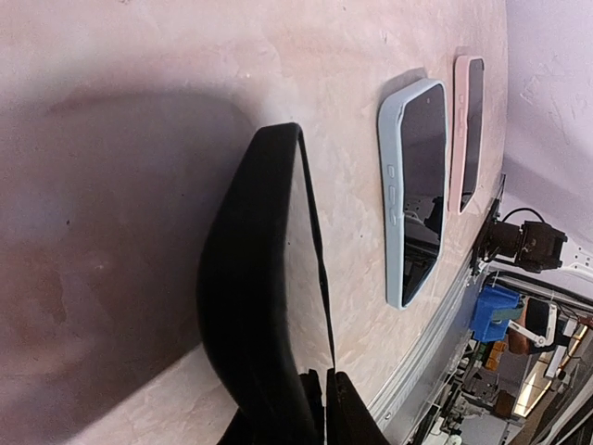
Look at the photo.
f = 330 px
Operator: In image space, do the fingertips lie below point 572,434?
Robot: No
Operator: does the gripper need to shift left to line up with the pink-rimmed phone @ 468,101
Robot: No
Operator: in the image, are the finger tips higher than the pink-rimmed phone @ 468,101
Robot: No
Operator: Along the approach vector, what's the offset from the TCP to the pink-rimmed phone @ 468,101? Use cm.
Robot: 19.4 centimetres
